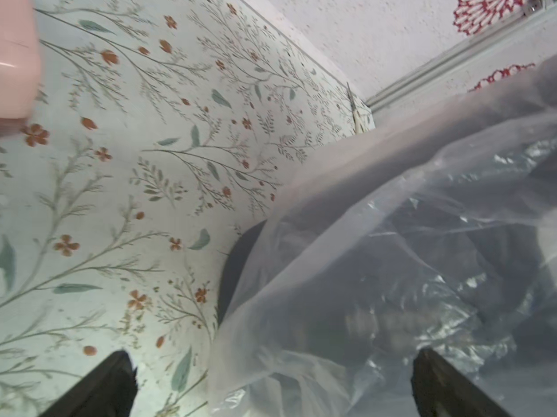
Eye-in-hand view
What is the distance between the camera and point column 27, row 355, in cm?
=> Somewhere near 18 cm.
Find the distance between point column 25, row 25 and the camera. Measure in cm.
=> That's 16 cm.
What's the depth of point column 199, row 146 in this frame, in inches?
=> Around 13 in.
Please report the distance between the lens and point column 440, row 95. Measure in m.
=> Maybe 0.78 m.
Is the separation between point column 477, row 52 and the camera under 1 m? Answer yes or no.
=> Yes.
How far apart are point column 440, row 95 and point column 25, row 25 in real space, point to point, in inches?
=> Best guess: 34 in.
